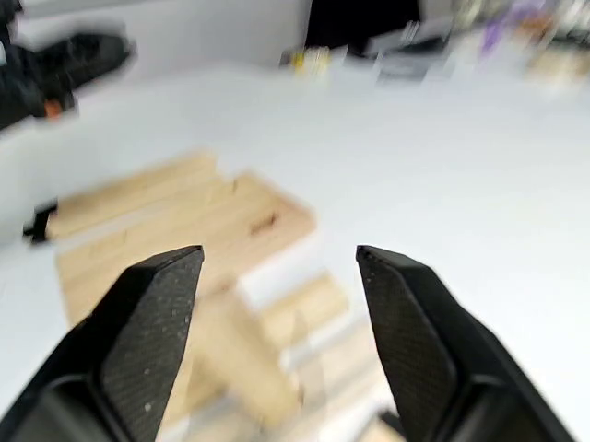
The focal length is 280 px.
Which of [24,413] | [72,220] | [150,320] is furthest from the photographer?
[72,220]

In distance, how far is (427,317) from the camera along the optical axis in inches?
2.34

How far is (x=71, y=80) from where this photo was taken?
0.211 metres

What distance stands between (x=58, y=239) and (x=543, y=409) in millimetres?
414

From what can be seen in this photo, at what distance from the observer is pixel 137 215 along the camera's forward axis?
1.119 ft

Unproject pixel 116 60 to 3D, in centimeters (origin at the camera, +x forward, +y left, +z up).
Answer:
(22.0, 13.4, 14.0)

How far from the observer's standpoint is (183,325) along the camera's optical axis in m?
0.089

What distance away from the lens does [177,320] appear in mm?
83

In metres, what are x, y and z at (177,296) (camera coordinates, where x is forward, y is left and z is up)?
(0.083, 0.032, -0.017)

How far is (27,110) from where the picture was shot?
21.4 centimetres

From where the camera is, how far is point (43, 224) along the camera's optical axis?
0.337 m

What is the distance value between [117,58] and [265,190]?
0.175m

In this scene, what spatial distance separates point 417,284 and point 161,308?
0.065 m

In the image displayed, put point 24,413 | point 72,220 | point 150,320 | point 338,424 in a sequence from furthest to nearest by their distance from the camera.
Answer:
point 72,220 > point 338,424 > point 150,320 > point 24,413

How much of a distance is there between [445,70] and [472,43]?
0.172m

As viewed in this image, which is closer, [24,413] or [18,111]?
[24,413]

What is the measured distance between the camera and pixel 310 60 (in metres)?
0.707

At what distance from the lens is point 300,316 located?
228 millimetres

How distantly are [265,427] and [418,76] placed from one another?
2.363 ft

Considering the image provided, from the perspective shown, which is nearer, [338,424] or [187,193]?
[338,424]

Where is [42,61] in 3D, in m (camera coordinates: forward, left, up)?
(0.195, 0.174, 0.126)

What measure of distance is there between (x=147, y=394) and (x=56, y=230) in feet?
1.128

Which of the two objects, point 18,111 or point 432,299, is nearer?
point 432,299
